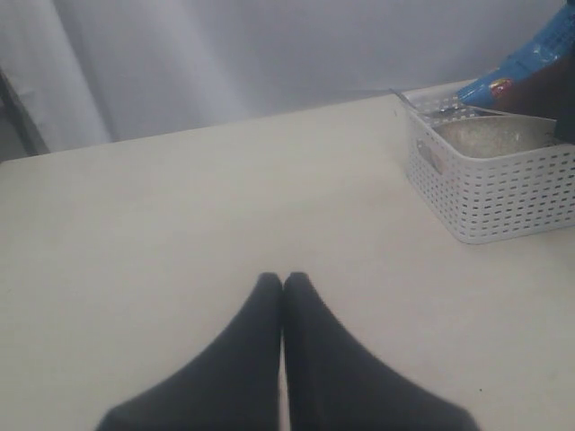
Between the spot at (158, 391) and the spot at (137, 320), the object deeper in the scene is the spot at (137, 320).
As far as I can tell, the spot at (541, 245) is 39.6 centimetres from the camera.
The spot at (137, 373) has a depth from the camera of 34.0 centimetres.
